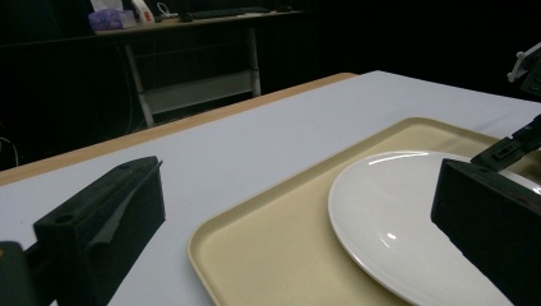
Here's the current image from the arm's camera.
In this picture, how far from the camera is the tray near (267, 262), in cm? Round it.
Roughly 23 cm
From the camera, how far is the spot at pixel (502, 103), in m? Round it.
Roughly 0.47 m
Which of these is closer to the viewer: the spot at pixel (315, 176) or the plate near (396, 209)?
The plate near (396, 209)
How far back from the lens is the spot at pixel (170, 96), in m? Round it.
Roughly 1.72 m
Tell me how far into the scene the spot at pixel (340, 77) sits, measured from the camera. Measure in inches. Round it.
Roughly 28 in
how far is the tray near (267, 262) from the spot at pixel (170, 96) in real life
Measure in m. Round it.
Roughly 1.68 m
